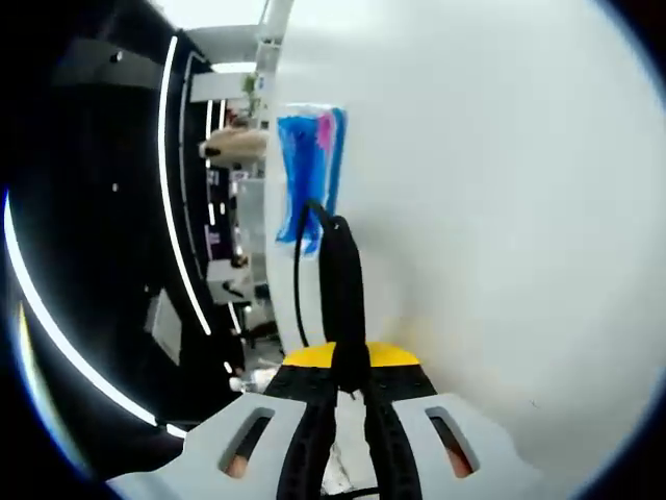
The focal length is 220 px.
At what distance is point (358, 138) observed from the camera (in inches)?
4.89

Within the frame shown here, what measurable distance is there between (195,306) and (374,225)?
199.62 inches

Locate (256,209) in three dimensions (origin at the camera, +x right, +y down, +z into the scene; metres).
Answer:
(-0.483, -0.175, 1.117)

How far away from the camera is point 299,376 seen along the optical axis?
0.237 ft

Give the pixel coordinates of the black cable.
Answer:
(341,276)

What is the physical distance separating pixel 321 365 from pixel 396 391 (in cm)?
3.3

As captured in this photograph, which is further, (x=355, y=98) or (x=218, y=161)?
(x=218, y=161)

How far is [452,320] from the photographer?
71 mm

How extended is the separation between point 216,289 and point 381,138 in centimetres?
499.1

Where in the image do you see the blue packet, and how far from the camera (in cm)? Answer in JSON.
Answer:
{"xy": [307, 172], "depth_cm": 18.5}

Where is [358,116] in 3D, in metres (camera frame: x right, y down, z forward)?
(0.008, -0.078, 0.121)

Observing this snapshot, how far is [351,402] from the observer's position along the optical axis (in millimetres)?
175

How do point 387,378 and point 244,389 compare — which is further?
point 244,389

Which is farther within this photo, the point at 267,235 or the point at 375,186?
the point at 267,235

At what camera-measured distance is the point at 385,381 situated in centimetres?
6.9

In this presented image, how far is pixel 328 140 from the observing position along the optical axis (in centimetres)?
15.6

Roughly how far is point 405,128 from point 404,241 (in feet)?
0.17

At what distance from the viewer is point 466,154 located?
0.06 metres

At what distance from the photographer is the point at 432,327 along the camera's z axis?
0.08 metres
